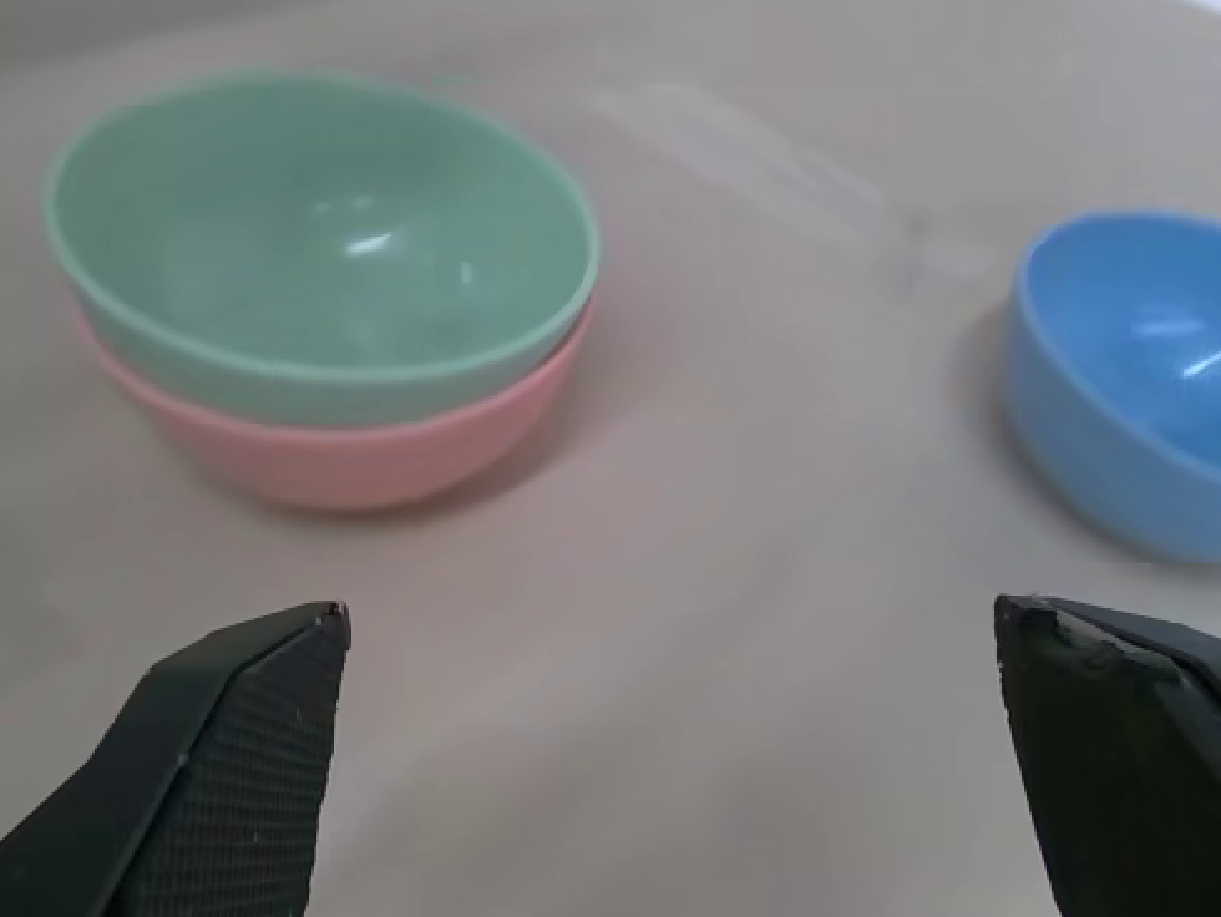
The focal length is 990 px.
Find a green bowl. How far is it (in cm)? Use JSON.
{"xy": [325, 237], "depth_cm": 30.7}
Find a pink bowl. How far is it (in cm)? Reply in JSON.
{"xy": [350, 439], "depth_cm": 21.9}
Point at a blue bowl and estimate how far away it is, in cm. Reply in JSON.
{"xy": [1204, 392], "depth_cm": 33.1}
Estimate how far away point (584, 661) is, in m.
0.254
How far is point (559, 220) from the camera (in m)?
0.278
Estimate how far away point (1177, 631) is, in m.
0.079
